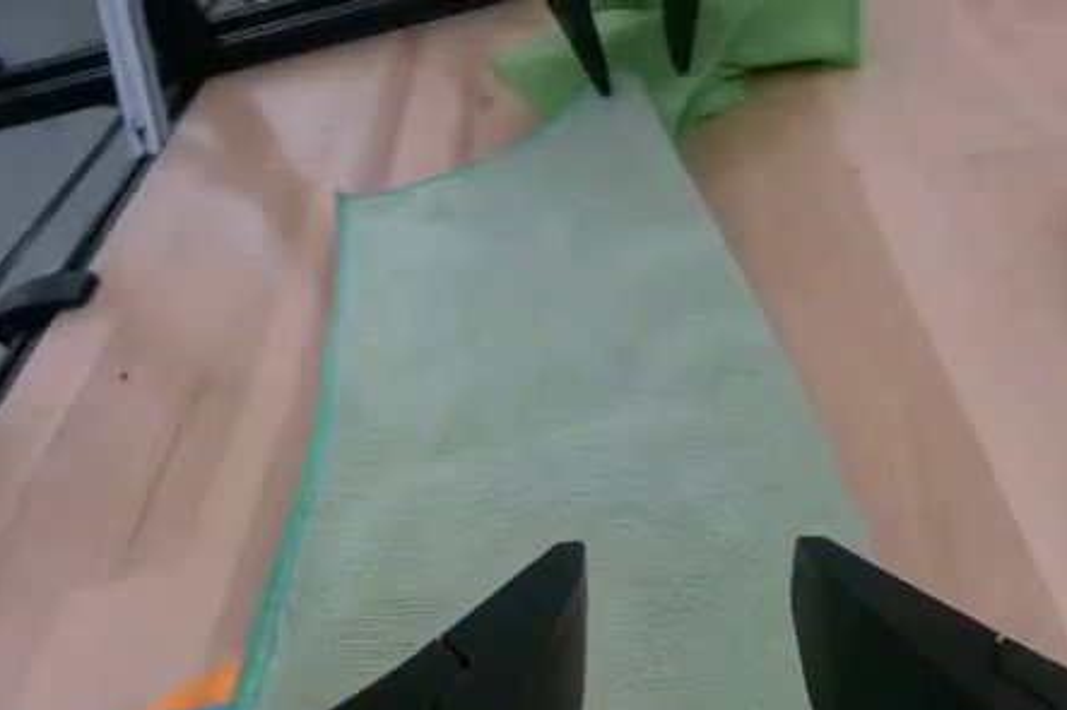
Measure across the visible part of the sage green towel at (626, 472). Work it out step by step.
Real span ≈ 19.8 cm
Edge pixels: (304, 470), (836, 474)
Span in pixels = √((836 − 304)² + (474 − 470)²) = 532 px
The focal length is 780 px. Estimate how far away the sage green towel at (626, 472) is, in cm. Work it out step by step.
Depth = focal length × real span / span in pixels = 780 × 19.8 / 532 = 29.0 cm
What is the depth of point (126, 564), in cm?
29.0
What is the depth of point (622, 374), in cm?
29.8
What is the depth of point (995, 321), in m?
0.28
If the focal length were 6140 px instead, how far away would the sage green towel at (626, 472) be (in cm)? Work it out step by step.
Depth = focal length × real span / span in pixels = 6140 × 19.8 / 532 = 228.5 cm
